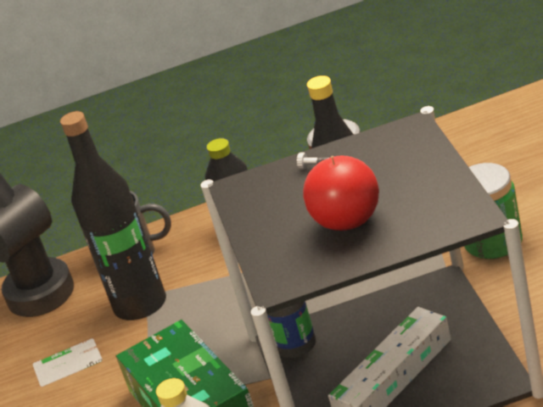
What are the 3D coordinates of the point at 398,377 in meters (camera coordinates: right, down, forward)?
(0.147, 0.202, 1.616)

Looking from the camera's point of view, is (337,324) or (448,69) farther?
(448,69)

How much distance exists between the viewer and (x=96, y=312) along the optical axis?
1.909 meters

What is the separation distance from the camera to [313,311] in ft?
5.904

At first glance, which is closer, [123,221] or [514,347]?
[514,347]

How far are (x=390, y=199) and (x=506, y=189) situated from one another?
0.274 m

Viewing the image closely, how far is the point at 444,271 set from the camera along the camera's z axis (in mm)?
1791

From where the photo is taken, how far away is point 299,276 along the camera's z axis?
146.0cm

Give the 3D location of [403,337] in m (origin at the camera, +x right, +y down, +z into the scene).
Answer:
(0.156, 0.158, 1.648)

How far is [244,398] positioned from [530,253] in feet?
1.436

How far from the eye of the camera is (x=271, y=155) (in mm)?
3782

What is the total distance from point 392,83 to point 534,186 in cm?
205.7

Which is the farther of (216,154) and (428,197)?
(216,154)

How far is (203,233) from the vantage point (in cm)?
200.4

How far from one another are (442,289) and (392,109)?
2.103 metres

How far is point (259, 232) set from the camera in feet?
5.060

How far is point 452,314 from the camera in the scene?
1720mm

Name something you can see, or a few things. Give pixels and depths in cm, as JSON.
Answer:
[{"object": "bolt", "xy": [306, 160], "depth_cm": 161.7}, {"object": "card", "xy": [67, 362], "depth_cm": 183.2}]
